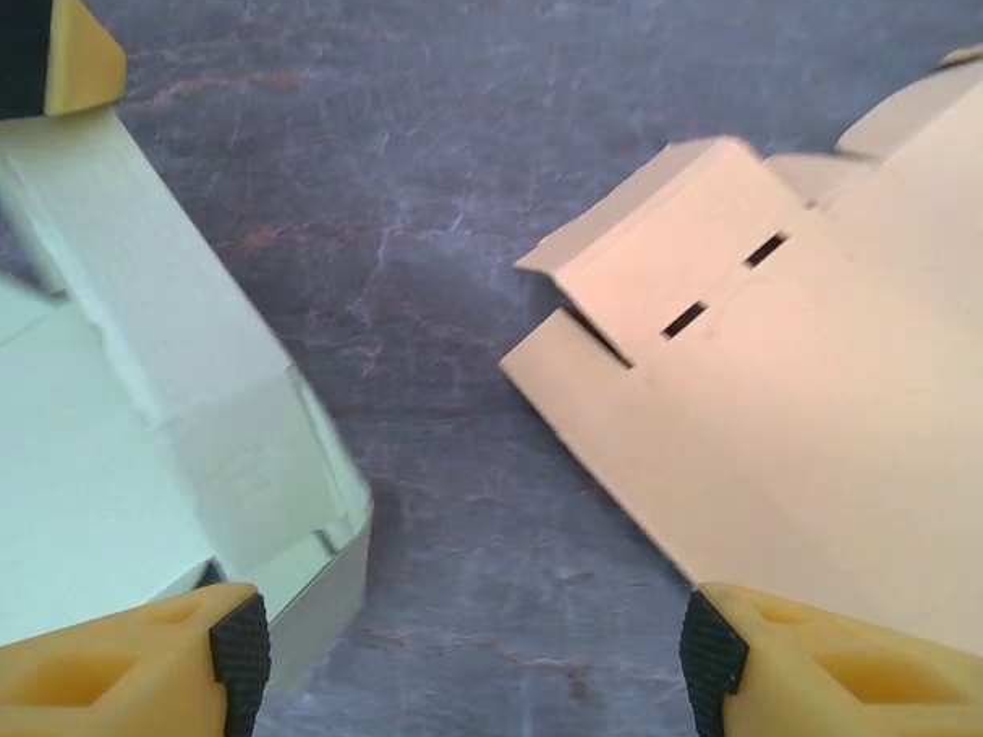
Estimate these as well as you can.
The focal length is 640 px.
**Question:** Is the tan cardboard blank near x=791, y=443 left or right of the gripper, and by how much in cm? Return JSON. Count right as positive.
**Answer:** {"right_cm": 11.3}

**Question:** Along the approach direction, how far must the gripper still advance to reach the tan cardboard blank near x=791, y=443 in cm? Return JSON.
**Answer:** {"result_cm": 12.2}

